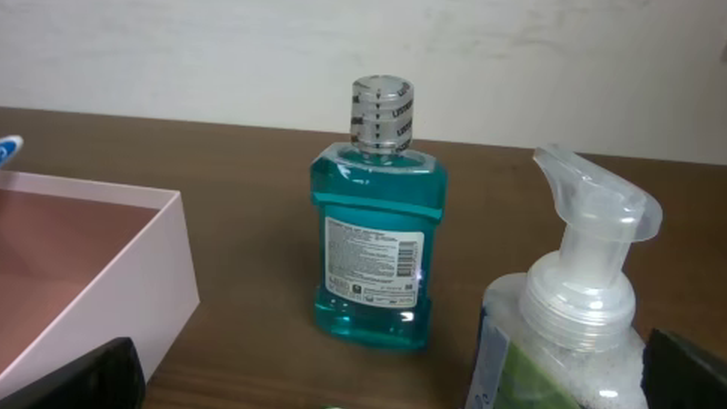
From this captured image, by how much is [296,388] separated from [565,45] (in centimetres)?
46.9

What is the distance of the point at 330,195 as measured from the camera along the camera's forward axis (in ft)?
0.882

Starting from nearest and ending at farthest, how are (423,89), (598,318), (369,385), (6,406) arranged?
(6,406) → (598,318) → (369,385) → (423,89)

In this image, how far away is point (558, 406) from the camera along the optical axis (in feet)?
0.626

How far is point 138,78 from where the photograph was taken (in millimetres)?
629

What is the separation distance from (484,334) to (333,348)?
0.131 meters

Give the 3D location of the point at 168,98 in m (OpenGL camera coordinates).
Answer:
(-0.256, 0.140, -0.639)

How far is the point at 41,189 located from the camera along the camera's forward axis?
12.68 inches

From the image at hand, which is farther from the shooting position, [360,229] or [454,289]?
[454,289]

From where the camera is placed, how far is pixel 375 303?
11.95 inches

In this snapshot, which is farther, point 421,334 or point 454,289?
point 454,289

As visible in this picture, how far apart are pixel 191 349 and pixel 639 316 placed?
31.9cm

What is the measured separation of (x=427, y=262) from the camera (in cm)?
29.2

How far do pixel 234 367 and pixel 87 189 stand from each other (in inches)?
5.83

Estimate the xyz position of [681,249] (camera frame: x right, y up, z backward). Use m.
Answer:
(0.289, -0.041, -0.434)

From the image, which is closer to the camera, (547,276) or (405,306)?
(547,276)

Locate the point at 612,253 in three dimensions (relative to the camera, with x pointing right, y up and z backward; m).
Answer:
(0.090, -0.018, -0.173)

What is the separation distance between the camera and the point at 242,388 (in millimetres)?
297

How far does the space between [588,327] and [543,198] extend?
1.133 feet

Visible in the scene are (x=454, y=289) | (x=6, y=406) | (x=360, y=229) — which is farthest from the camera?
(x=454, y=289)

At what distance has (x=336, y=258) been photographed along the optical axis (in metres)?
0.295

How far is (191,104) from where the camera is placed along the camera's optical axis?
640mm

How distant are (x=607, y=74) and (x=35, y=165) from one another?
652 mm
